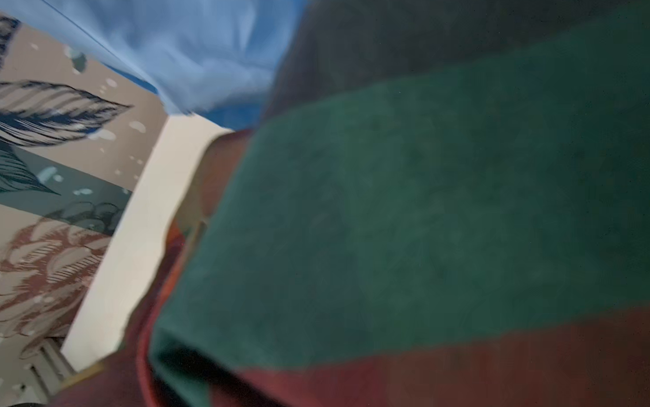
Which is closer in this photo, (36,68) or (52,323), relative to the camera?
(36,68)

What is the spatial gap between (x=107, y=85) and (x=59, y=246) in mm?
277

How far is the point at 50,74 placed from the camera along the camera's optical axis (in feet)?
1.693

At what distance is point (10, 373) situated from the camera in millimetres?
521

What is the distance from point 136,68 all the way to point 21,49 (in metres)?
0.485

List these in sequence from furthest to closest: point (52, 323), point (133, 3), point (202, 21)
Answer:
point (52, 323) > point (202, 21) > point (133, 3)

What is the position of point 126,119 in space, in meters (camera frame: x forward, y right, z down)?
(0.603, -0.374, -0.146)

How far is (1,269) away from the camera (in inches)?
19.66

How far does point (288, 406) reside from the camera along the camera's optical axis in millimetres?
53

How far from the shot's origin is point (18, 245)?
0.510 m

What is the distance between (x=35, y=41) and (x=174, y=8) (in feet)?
1.550

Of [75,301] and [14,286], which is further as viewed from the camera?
[75,301]

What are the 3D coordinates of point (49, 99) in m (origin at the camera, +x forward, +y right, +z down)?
(0.518, -0.437, -0.152)

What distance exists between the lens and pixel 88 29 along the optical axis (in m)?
0.167

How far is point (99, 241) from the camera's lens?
0.591 meters

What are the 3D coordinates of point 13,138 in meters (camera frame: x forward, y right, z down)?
(0.493, -0.470, -0.089)

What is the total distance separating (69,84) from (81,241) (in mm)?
250

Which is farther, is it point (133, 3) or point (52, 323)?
point (52, 323)

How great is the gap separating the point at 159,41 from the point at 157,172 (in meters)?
0.404

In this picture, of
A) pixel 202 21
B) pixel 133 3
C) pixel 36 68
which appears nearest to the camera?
pixel 133 3

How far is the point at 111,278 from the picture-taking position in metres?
0.498

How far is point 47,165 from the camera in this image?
52.5 cm

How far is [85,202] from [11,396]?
32.4 cm
